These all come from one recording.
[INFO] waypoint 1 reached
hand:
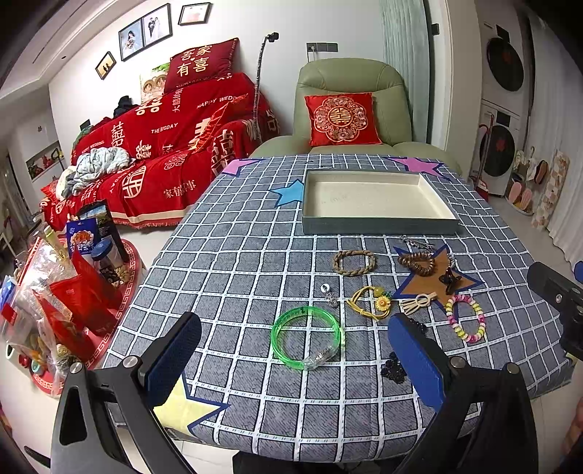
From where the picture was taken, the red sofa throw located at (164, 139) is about 151 centimetres away.
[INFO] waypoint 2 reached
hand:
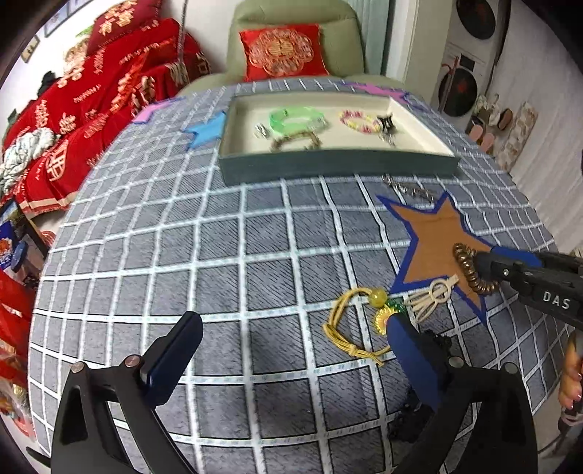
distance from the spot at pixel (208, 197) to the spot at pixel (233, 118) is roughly 15 centimetres
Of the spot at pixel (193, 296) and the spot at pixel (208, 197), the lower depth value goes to the spot at pixel (193, 296).
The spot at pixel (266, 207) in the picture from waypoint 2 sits 20 centimetres from the camera.
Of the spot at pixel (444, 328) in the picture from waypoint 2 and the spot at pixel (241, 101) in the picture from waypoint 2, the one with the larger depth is the spot at pixel (241, 101) in the picture from waypoint 2.
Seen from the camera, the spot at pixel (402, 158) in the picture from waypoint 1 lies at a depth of 65 centimetres.
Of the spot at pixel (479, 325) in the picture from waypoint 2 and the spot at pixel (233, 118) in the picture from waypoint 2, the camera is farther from the spot at pixel (233, 118) in the picture from waypoint 2.
